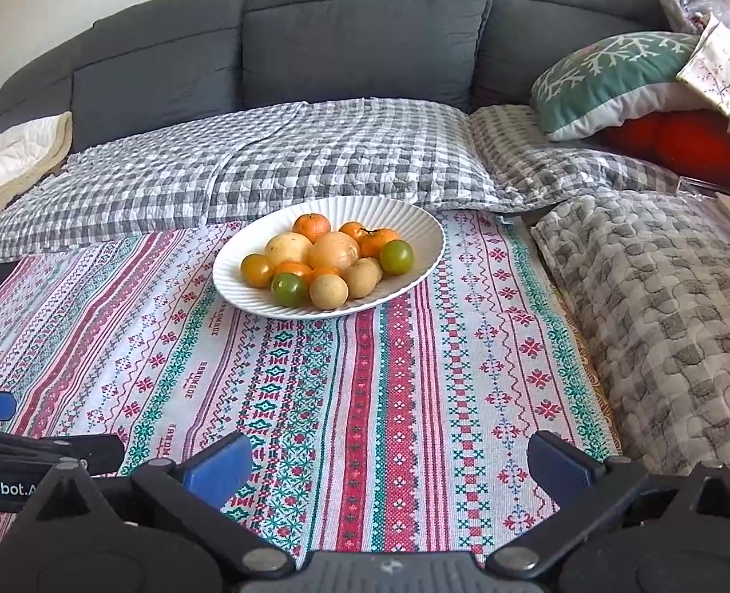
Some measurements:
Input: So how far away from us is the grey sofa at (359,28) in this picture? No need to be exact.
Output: 83 cm.
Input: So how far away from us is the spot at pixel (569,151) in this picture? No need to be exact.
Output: 48 cm.
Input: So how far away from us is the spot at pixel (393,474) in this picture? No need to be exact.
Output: 24 cm.
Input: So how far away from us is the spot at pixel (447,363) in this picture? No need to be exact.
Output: 30 cm.
